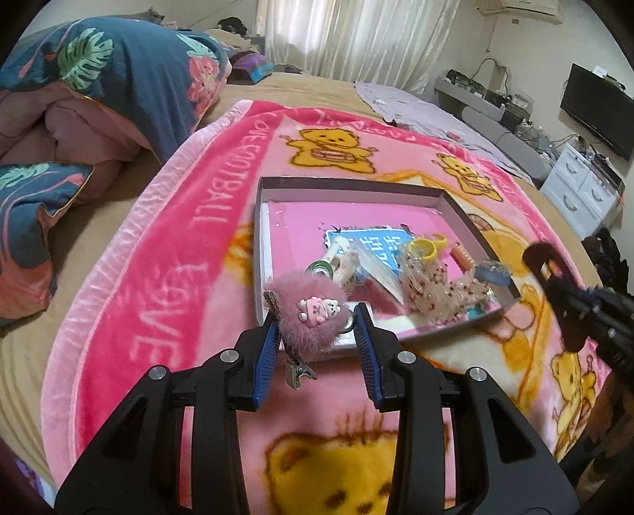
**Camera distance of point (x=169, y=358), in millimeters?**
165

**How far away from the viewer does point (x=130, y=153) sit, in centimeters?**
34.2

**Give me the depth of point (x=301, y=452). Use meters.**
0.133

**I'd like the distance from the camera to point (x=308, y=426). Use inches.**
5.9

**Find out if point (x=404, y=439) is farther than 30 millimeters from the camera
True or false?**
True

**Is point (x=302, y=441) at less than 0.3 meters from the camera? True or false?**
True

